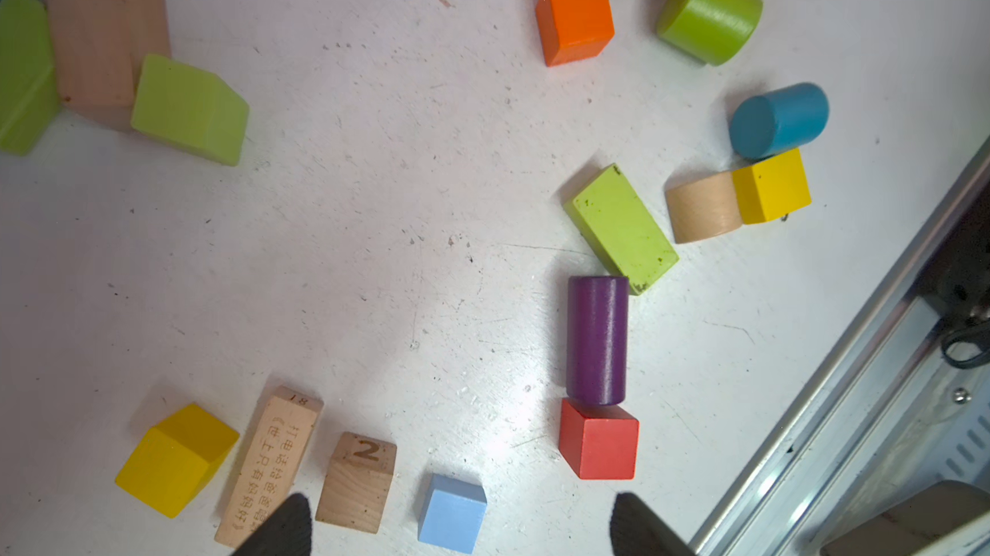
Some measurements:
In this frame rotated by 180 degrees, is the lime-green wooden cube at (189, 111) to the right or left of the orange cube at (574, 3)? Right.
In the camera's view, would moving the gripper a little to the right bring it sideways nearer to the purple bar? Yes.
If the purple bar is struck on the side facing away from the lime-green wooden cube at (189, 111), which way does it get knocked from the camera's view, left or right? Left.
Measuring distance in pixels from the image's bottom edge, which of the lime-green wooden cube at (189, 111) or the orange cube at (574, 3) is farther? The orange cube.
